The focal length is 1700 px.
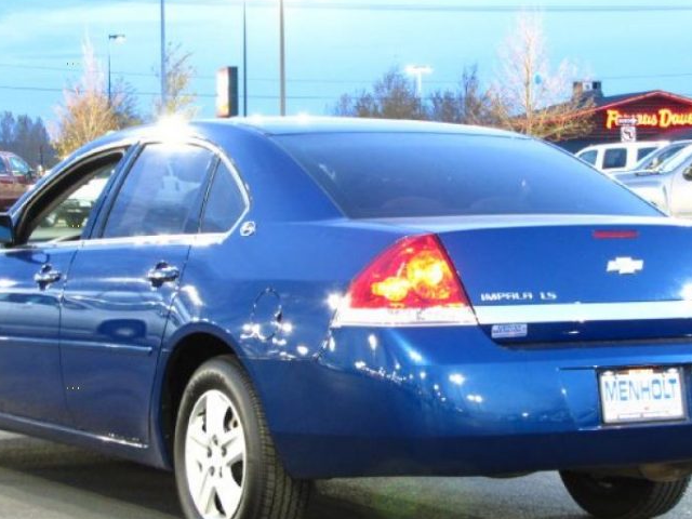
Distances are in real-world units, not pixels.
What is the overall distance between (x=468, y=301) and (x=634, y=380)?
0.64m

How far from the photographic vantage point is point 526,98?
7082 cm

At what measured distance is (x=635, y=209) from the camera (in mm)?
6779

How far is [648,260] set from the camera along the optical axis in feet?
19.7

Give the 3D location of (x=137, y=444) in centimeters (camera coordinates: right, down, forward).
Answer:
(-82, 73, 676)

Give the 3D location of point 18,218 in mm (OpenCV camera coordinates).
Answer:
(-1554, -193, 8122)

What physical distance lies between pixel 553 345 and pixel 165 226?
6.23 ft

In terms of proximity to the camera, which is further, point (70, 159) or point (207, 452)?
point (70, 159)

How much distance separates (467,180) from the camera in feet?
22.0

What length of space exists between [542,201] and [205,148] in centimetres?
139

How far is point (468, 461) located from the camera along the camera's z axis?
5622 mm

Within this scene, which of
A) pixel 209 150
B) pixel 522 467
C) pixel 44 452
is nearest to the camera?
pixel 522 467

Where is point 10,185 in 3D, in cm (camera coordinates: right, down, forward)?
(-894, -197, 4548)

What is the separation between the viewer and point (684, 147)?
26.7 meters

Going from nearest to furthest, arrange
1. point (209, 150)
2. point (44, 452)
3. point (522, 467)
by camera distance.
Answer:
point (522, 467)
point (209, 150)
point (44, 452)

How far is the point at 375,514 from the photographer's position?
713 cm

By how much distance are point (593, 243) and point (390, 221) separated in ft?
2.38

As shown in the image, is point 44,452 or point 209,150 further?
point 44,452

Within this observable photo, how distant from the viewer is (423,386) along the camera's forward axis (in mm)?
5550

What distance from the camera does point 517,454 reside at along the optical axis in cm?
564

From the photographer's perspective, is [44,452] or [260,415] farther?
[44,452]

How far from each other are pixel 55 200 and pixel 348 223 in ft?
8.07

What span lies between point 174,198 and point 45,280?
88 centimetres
